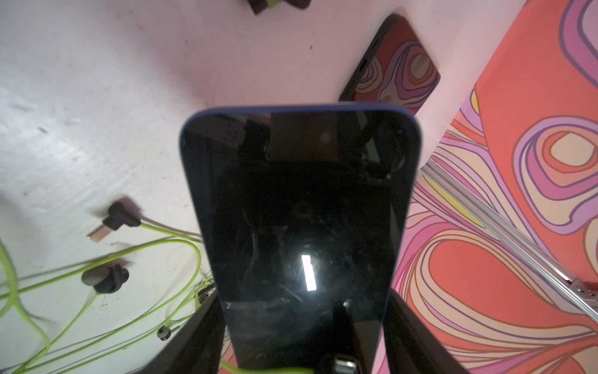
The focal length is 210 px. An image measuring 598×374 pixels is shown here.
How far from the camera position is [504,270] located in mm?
532

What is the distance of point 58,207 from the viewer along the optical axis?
0.096 metres

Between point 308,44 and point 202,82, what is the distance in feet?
0.204

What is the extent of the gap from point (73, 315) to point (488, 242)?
0.792 metres

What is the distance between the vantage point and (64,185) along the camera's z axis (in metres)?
0.092

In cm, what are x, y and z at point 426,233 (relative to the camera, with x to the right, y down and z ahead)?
(36.7, 13.4, 60.2)

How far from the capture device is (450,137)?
1.754 ft

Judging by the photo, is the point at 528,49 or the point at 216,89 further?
the point at 528,49

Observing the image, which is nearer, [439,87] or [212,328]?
[212,328]

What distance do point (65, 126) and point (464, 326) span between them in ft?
2.409

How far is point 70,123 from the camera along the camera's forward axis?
0.079 metres

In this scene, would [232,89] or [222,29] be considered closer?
[222,29]

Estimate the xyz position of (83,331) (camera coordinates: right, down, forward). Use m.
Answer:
(-0.176, 0.113, 0.170)

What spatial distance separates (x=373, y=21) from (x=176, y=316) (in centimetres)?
35.0

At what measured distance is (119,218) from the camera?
4.41 inches

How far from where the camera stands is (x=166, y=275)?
0.187 metres

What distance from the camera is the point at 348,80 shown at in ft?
0.528
